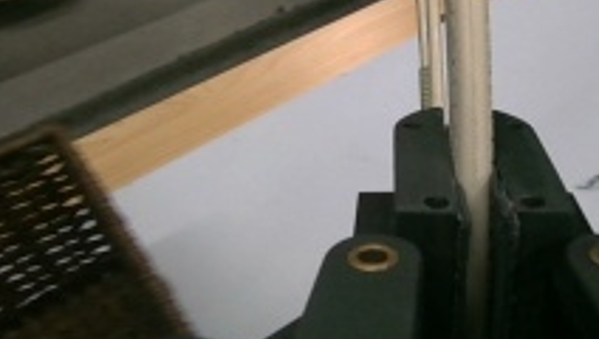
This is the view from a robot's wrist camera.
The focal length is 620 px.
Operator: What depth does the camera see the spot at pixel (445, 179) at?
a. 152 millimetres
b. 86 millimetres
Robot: b. 86 millimetres
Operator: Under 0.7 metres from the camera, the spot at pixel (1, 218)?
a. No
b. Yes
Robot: b. Yes
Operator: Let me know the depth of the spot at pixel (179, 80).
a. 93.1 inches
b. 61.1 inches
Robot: b. 61.1 inches
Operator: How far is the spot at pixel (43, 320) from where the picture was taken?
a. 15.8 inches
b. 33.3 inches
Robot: a. 15.8 inches
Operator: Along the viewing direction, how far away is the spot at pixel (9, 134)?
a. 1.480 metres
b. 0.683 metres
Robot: a. 1.480 metres
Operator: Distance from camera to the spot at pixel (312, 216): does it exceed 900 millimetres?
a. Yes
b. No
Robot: b. No
